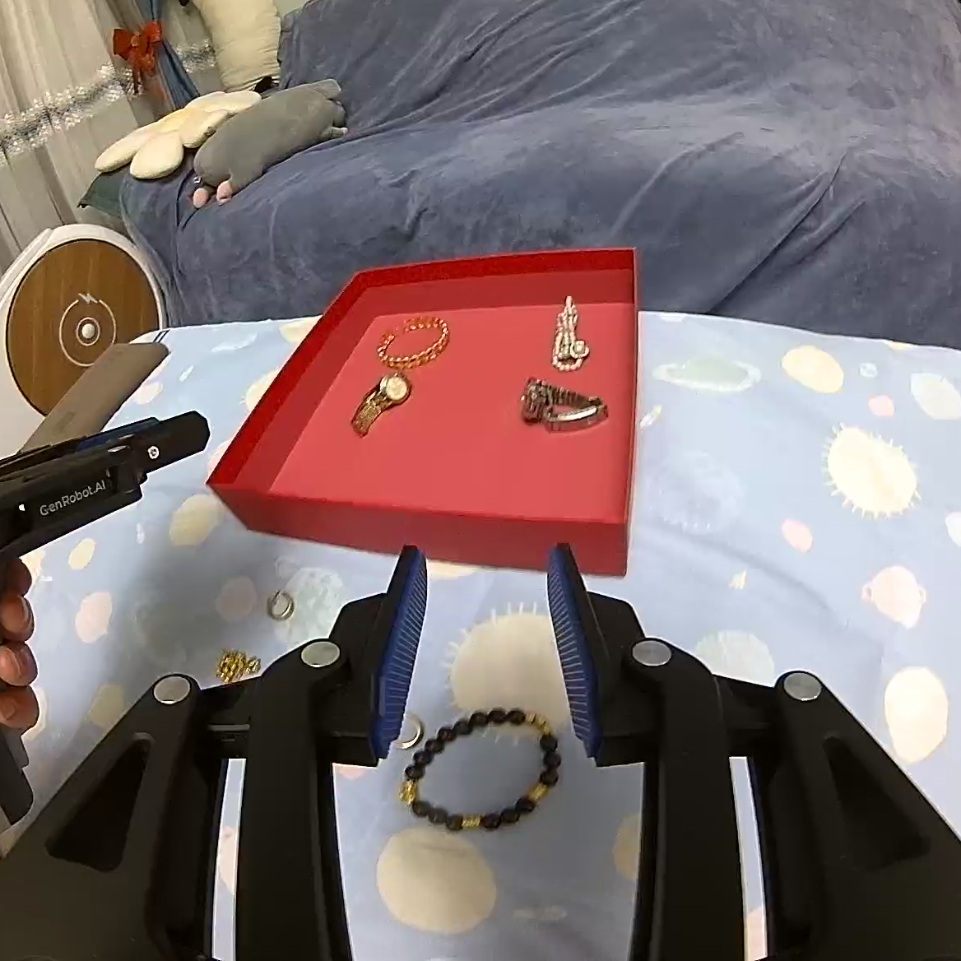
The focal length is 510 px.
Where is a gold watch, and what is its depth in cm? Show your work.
Position in the image: (391, 391)
Edges: (352, 425), (407, 377)
Apparent size = √((407 - 352)² + (425 - 377)²) = 73 px
Actual size ≈ 5.2 cm
Depth = focal length · actual size / apparent size = 510 · 5.2 / 73 = 36.3 cm
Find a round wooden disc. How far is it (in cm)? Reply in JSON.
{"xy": [84, 298], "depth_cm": 88.7}
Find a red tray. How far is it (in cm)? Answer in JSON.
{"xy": [450, 472], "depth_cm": 30.6}
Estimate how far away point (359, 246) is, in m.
0.889
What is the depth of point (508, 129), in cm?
84.3
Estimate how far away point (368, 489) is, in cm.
30.9
